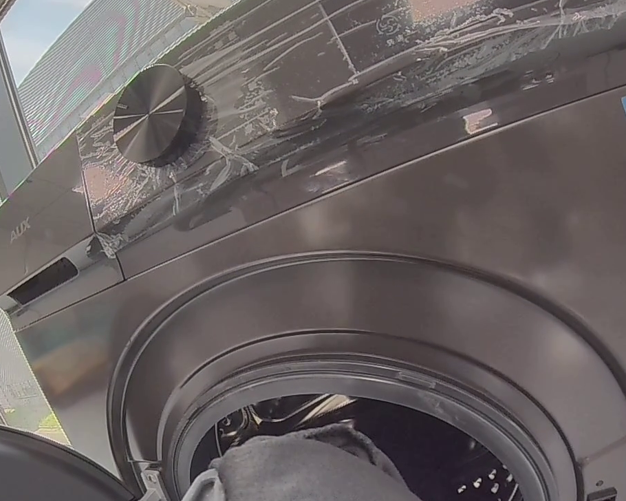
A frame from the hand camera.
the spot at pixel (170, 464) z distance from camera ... 27.0 cm.
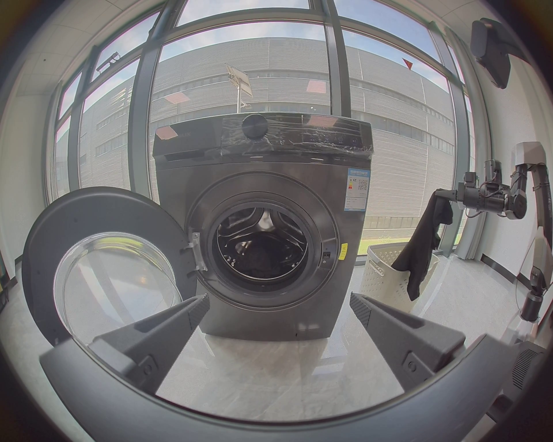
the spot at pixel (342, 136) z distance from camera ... 31.1 cm.
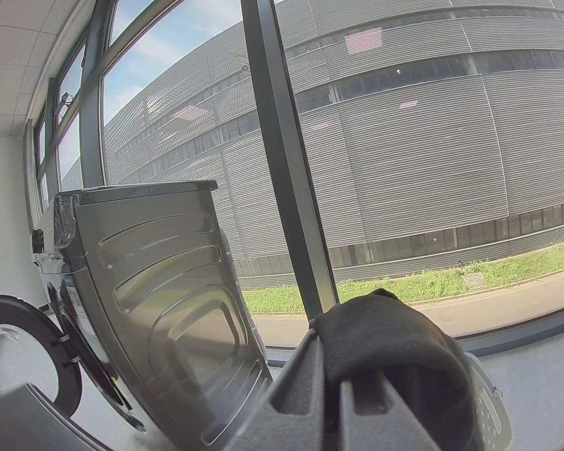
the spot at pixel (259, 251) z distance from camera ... 90.1 cm.
